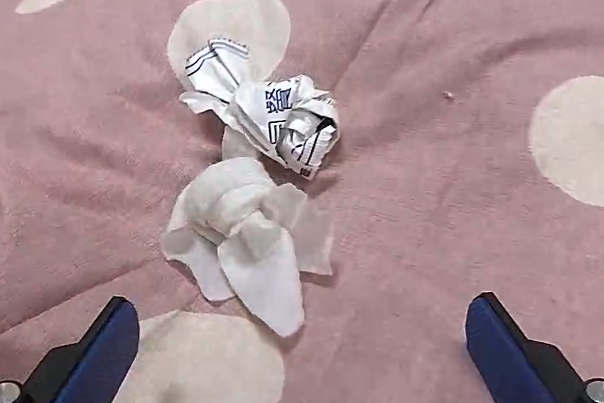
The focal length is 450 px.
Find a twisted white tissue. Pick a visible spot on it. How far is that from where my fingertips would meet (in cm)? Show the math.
Where the fingertips would meet: pixel (306, 305), depth ~ 12.9 cm
Twisted white tissue: pixel (247, 234), depth ~ 16.1 cm
Ahead = object depth - fingertip depth = 16.1 - 12.9 = 3.2 cm
Right of the fingertips ~ -2.1 cm
Down from the fingertips ~ -1.7 cm
Straight-line distance = sqrt(ahead**2 + right**2 + down**2) = sqrt(3.2**2 + (-2.1)**2 + (-1.7)**2) = 4.2 cm
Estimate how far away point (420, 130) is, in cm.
19.3
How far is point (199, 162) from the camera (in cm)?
20.6
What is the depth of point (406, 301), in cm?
13.8
